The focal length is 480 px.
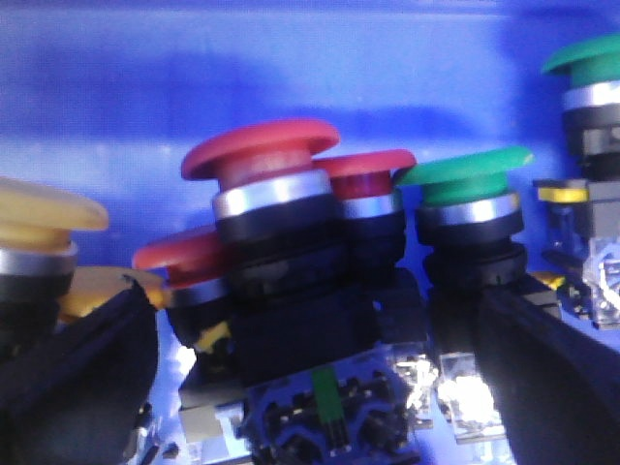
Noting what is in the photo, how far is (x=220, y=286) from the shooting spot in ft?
0.411

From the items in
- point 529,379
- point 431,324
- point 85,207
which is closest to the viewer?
point 529,379

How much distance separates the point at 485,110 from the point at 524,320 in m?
0.082

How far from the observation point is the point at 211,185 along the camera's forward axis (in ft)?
0.520

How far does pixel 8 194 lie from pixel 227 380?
0.068m

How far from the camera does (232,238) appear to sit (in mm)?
106

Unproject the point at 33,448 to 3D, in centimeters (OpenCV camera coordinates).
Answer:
(-3.7, 3.1, 6.4)

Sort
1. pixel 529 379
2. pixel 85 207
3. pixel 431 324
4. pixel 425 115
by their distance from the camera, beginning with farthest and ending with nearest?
pixel 425 115 > pixel 431 324 > pixel 85 207 > pixel 529 379

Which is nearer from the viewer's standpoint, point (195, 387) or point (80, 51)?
point (195, 387)

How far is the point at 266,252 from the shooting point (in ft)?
0.345

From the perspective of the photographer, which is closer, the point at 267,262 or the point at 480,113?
the point at 267,262

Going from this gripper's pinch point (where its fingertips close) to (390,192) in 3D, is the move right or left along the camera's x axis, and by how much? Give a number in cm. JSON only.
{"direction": "right", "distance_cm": 2.2}

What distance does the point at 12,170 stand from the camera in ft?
0.525

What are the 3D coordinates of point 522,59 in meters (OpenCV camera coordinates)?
(0.068, -0.049, 0.154)

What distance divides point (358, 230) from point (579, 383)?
0.064 m

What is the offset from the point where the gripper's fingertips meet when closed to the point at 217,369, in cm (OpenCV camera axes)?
(-2.5, 0.9, 1.3)

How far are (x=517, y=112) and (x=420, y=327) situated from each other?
3.02 inches

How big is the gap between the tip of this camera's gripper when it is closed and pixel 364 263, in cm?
2.7

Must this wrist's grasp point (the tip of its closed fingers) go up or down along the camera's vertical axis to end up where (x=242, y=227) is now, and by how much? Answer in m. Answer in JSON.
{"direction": "up", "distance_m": 0.030}

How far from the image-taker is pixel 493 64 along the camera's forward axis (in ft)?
0.507

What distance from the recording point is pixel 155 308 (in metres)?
0.108

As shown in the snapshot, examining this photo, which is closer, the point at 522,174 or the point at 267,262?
the point at 267,262

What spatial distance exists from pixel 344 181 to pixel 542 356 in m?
0.062

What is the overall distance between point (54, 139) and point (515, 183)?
15.1cm

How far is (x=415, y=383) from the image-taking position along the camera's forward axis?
5.17 inches

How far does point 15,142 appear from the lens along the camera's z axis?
160 mm

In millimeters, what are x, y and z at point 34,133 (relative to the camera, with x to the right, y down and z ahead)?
(-92, -26, 160)
